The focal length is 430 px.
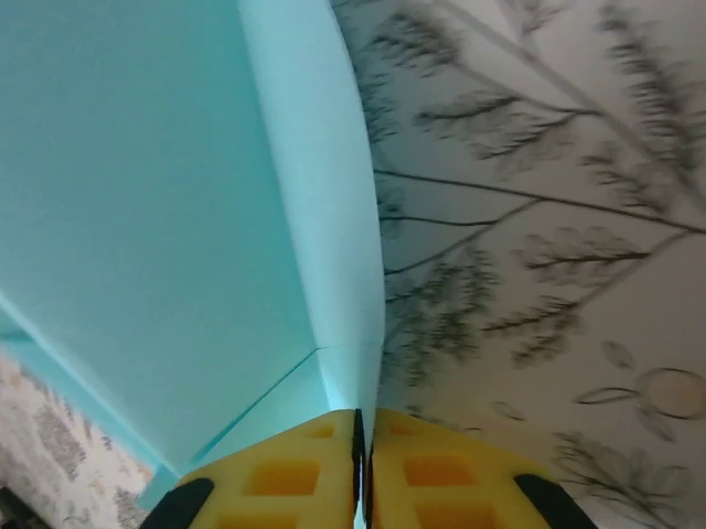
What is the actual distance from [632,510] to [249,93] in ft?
0.345

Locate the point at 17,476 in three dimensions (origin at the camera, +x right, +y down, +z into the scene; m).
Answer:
(-0.295, 0.185, 0.371)

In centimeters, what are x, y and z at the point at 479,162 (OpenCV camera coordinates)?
(2.1, -1.7, 7.3)

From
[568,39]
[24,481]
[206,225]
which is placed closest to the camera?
[568,39]

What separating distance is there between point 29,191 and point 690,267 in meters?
0.103

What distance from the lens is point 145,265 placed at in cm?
8.1

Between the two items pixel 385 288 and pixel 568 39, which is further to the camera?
pixel 385 288

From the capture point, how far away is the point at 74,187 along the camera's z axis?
0.073 meters

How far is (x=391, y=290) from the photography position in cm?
9.2

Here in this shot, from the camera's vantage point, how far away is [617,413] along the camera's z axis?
2.86 inches

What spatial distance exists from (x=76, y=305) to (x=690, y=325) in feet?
0.329

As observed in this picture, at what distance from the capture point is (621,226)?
64 mm

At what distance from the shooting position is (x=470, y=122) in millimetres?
72

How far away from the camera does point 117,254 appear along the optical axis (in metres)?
0.078

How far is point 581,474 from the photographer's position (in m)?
0.080

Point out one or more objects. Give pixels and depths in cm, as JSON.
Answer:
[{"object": "paper plane", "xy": [167, 220], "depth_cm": 8.2}]

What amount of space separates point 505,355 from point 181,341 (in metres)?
0.065
